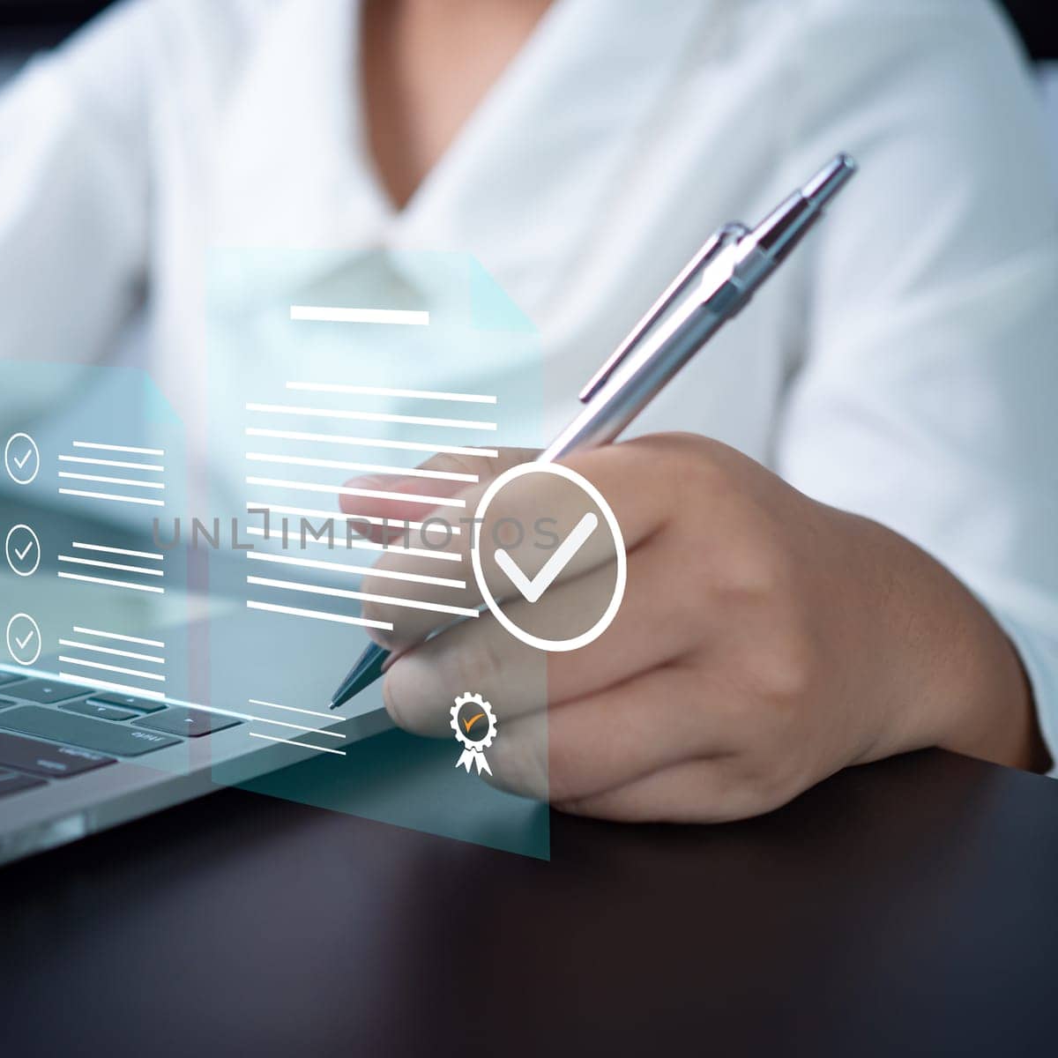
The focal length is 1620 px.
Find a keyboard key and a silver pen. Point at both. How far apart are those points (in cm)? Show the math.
Keyboard key: pixel (81, 731), depth ≈ 29.9 cm
Silver pen: pixel (672, 336), depth ≈ 28.8 cm
Gap across the image ≈ 12.9 cm
Depth gap = 29.9 - 28.8 = 1.1 cm
Straight-line distance = √(gap across the image² + depth gap²) = √(12.9² + 1.1²) = 12.9 cm
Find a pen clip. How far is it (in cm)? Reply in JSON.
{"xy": [665, 303], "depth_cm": 29.3}
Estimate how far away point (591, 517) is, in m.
0.276
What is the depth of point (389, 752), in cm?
31.0
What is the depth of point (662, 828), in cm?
28.8
